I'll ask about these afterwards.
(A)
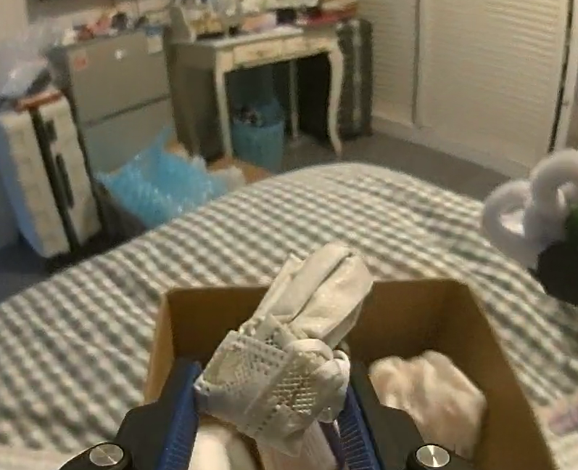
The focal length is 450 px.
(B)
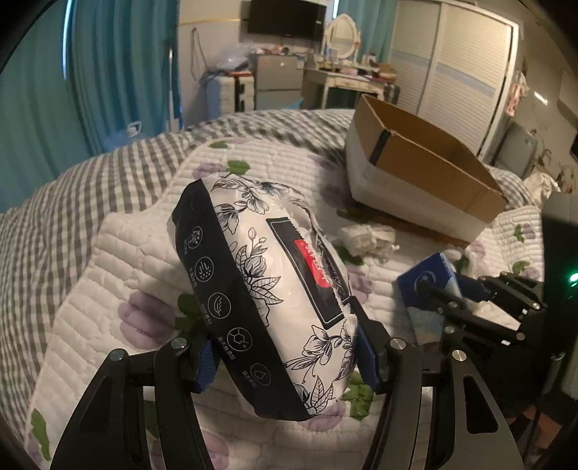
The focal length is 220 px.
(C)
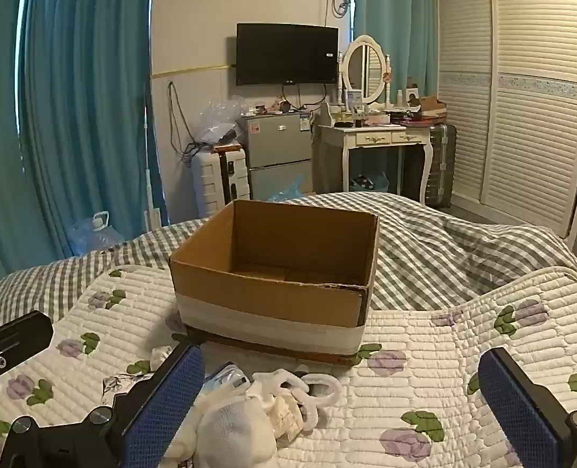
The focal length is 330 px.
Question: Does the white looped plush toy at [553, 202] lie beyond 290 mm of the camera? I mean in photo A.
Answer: No

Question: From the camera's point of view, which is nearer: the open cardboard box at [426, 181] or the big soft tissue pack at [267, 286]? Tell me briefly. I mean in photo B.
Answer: The big soft tissue pack is closer to the camera.

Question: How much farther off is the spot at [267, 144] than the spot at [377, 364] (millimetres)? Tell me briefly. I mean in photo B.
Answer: 243 mm, approximately.

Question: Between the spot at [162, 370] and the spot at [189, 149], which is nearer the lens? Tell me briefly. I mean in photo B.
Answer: I'd say the spot at [162, 370].

